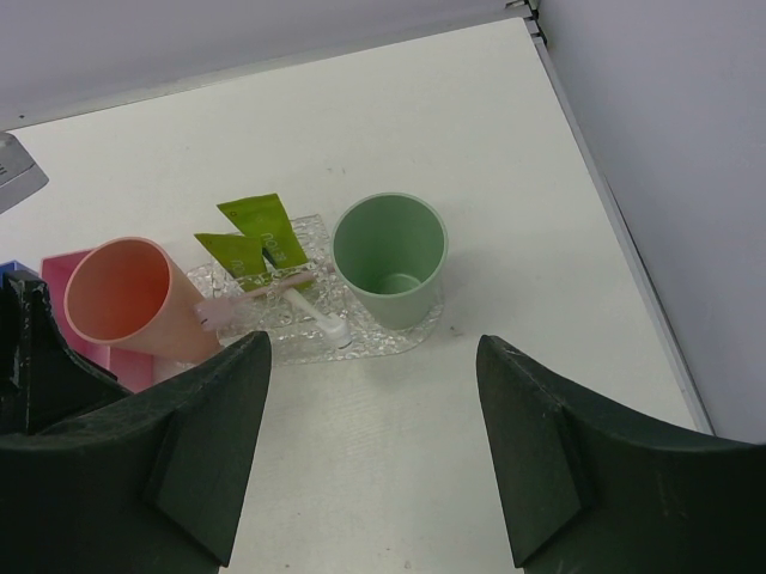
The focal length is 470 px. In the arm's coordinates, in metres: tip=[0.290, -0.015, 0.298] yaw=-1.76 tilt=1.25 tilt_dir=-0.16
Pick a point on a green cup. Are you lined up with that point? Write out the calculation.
Green cup: at (389, 239)
Going straight down, the gripper lands at: (410, 428)
Offset right in the image ≈ -0.012 m
Offset up in the image ≈ 0.154 m
Image right, in the arm's axes = (cos(yaw), sin(yaw)) = (cos(-1.76), sin(-1.76)) = (-0.188, -0.982)
Image up, in the arm's axes = (-sin(yaw), cos(yaw)) = (0.982, -0.188)
Move = offset right × image right + offset up × image up = -0.012 × (-0.188, -0.982) + 0.154 × (0.982, -0.188) = (0.153, -0.017) m
Goal = tip + move = (0.290, -0.015) + (0.153, -0.017) = (0.443, -0.032) m
Distance to move = √(0.153² + (-0.017)²) = 0.154 m
Lined up (within 0.02 m)? 0.154 ≥ 0.02, so no
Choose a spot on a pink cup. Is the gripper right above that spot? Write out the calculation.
Pink cup: at (128, 298)
Going straight down, the gripper lands at: (410, 428)
Offset right in the image ≈ -0.243 m
Offset up in the image ≈ 0.106 m
Image right, in the arm's axes = (cos(yaw), sin(yaw)) = (cos(-1.76), sin(-1.76)) = (-0.188, -0.982)
Image up, in the arm's axes = (-sin(yaw), cos(yaw)) = (0.982, -0.188)
Move = offset right × image right + offset up × image up = -0.243 × (-0.188, -0.982) + 0.106 × (0.982, -0.188) = (0.150, 0.219) m
Goal = tip + move = (0.290, -0.015) + (0.150, 0.219) = (0.440, 0.204) m
Distance to move = √(0.150² + 0.219²) = 0.265 m
Lined up (within 0.02 m)? 0.265 ≥ 0.02, so no
